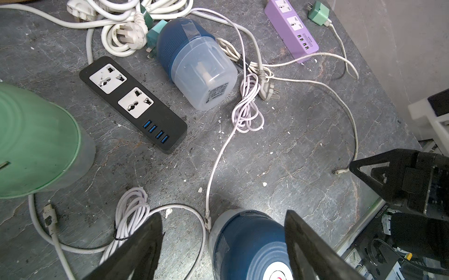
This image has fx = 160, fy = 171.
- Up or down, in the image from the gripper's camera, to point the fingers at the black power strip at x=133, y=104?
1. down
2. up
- 2.
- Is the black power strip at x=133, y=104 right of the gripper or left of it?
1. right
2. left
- 2.
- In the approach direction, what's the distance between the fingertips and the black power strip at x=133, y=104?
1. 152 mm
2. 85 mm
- 1.
